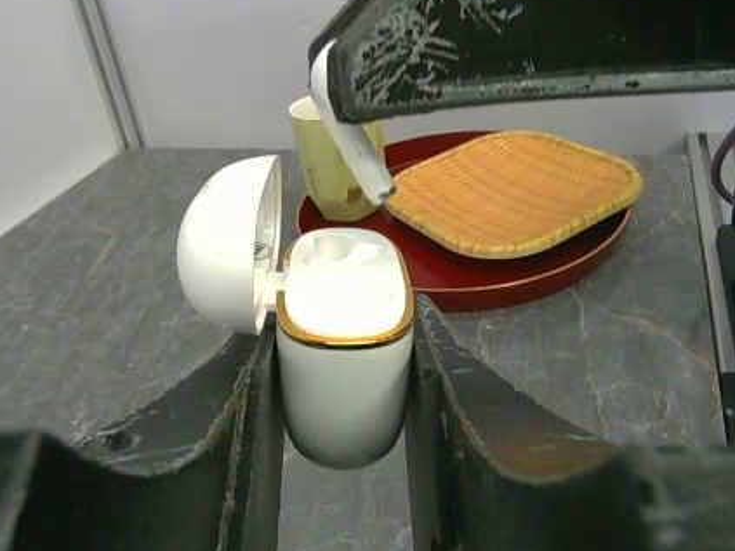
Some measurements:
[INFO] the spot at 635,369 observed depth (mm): 454
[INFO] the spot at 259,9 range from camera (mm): 796
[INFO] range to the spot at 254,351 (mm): 111
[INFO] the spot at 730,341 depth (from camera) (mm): 462
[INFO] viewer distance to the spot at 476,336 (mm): 498
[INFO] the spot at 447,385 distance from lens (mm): 97
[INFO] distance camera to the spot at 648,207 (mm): 621
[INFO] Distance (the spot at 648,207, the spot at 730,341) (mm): 192
